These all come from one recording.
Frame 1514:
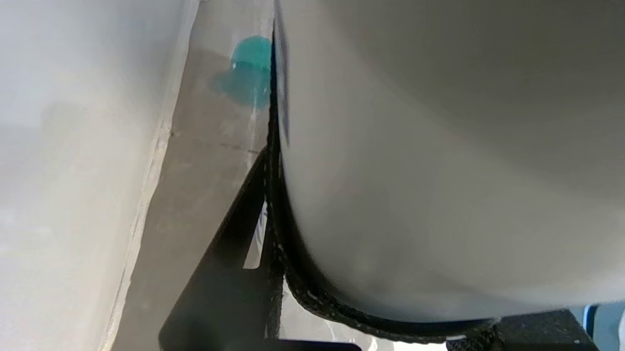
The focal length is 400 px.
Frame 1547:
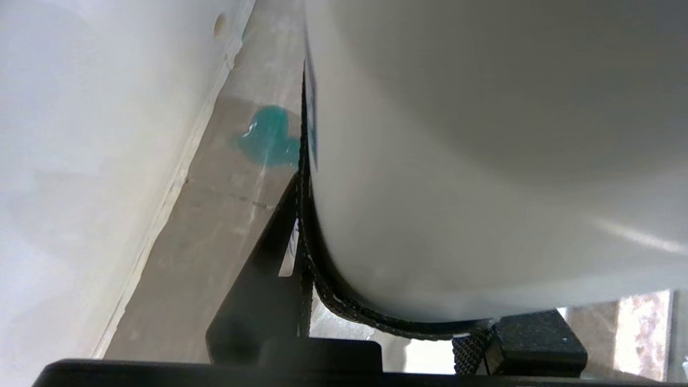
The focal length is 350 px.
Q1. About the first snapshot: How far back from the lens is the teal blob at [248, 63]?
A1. 25.8 centimeters

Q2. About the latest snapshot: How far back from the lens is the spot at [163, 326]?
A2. 21.9 centimeters

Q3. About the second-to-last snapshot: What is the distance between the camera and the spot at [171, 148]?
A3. 24.6 centimeters

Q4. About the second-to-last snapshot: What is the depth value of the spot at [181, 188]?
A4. 24.5 centimeters

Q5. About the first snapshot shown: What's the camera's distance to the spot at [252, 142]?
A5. 25.5 centimeters

